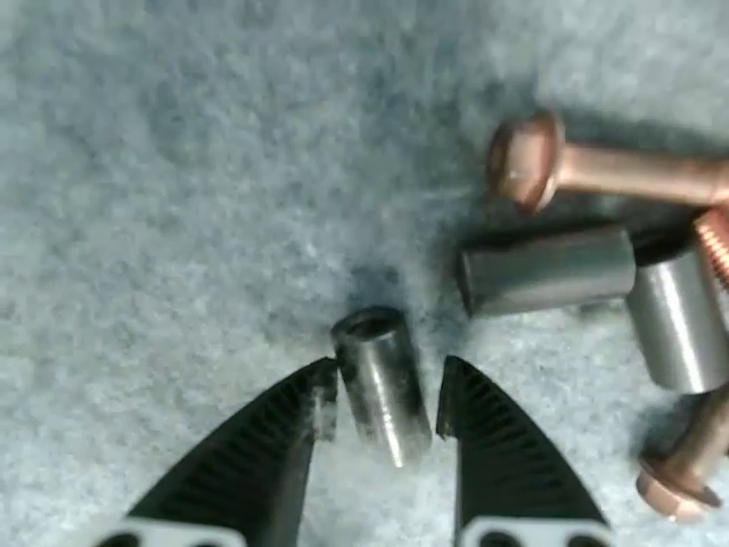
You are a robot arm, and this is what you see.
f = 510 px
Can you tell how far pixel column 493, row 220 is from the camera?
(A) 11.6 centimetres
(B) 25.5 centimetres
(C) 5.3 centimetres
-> A
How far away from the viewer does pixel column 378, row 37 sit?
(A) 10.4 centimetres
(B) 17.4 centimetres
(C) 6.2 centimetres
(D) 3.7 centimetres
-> A
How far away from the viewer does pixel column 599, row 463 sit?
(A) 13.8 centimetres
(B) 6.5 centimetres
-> A
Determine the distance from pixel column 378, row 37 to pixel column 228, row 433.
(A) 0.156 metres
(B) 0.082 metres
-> B
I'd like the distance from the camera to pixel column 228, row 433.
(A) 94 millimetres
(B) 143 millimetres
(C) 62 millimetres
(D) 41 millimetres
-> A
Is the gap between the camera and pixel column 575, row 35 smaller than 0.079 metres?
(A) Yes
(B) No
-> B
